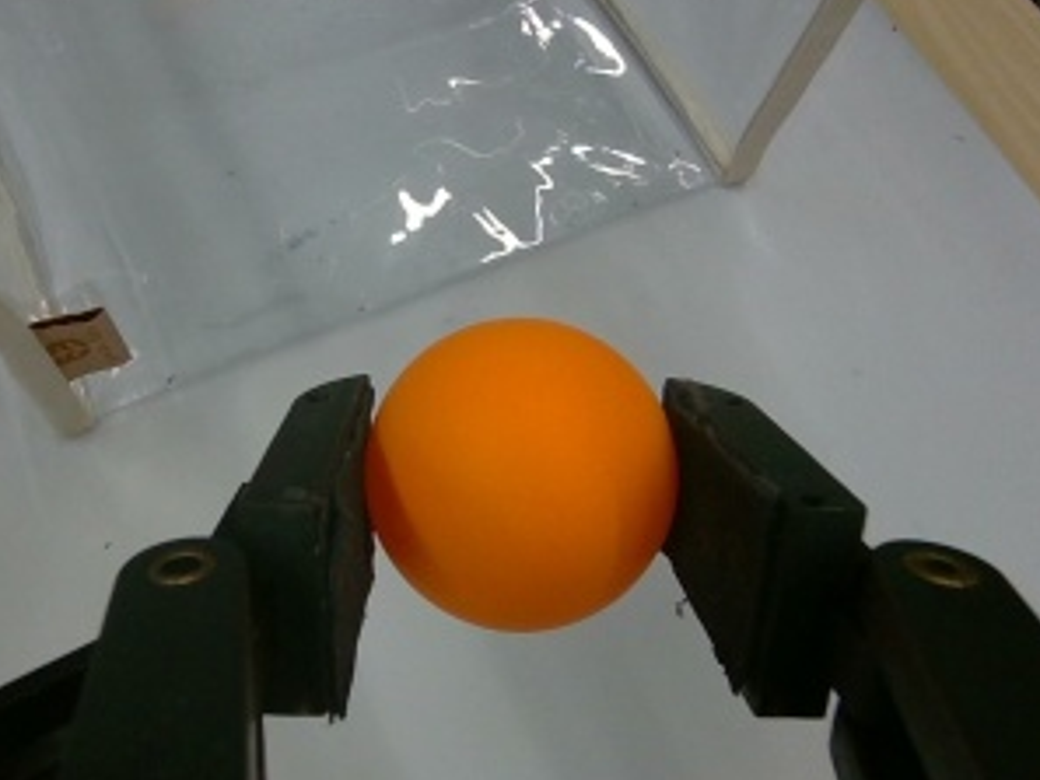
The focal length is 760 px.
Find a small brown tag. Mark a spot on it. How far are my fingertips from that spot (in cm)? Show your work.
Where the fingertips would meet: pixel (514, 438), depth ≈ 11.2 cm
Small brown tag: pixel (82, 341), depth ≈ 19.3 cm
Ahead = object depth - fingertip depth = 19.3 - 11.2 = 8.1 cm
Right of the fingertips ≈ -10.3 cm
Down from the fingertips ≈ -2.0 cm
Distance = √(ahead² + right² + down²) = √(8.1² + (-10.3)² + (-2.0)²) = 13.3 cm
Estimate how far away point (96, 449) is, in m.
0.230
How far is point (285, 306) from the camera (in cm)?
25.0
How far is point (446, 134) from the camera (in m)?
0.279
